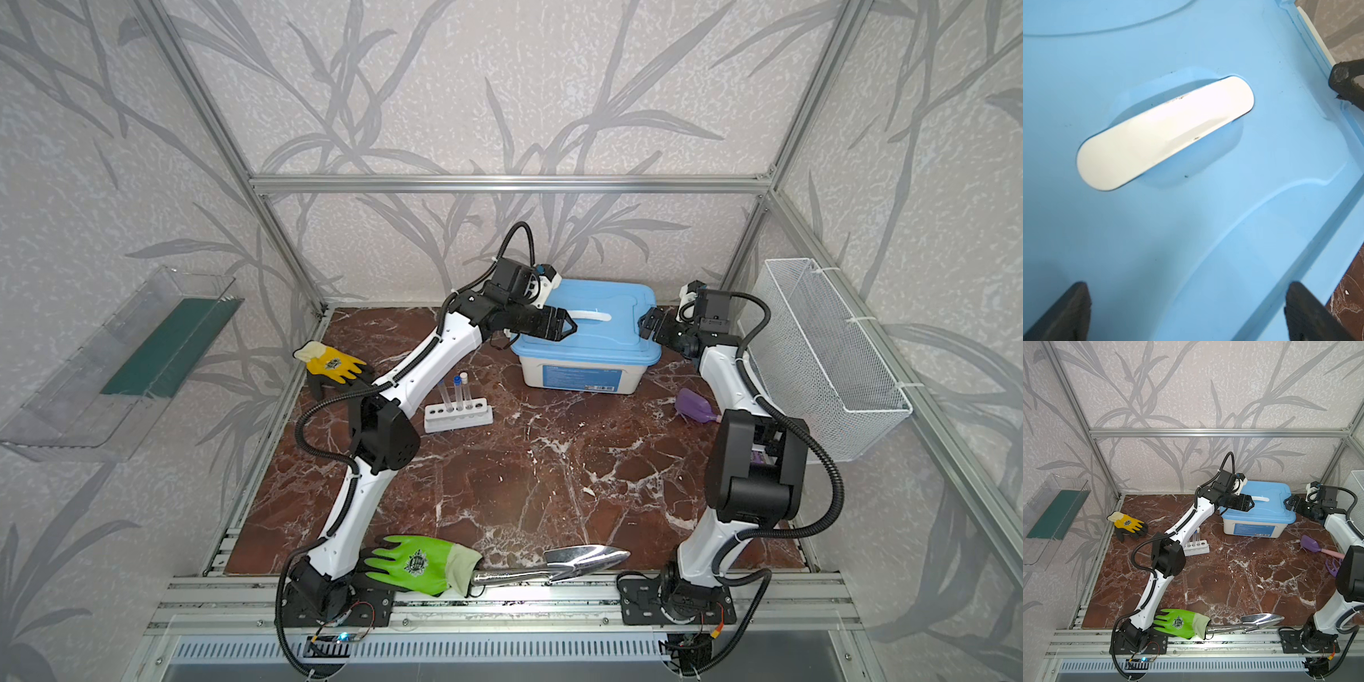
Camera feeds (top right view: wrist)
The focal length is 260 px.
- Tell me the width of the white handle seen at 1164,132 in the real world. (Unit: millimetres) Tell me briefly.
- 25 mm, roughly.
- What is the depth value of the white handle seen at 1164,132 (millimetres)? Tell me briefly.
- The camera is 133 mm from the white handle seen at 1164,132.
